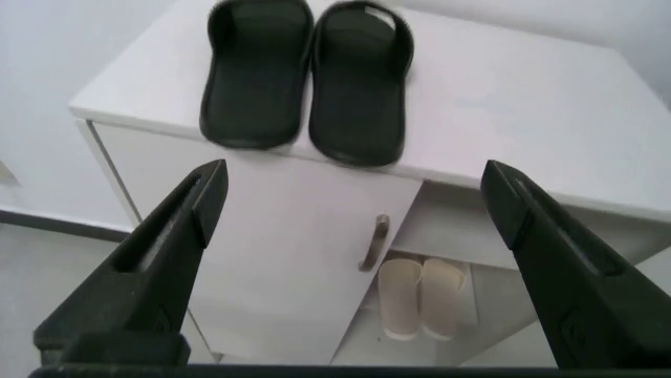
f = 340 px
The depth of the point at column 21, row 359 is 0.74m.
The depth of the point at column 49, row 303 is 0.79m.
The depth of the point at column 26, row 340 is 0.76m.
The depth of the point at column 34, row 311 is 0.80m.
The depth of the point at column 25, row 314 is 0.79m.
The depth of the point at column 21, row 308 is 0.80m.
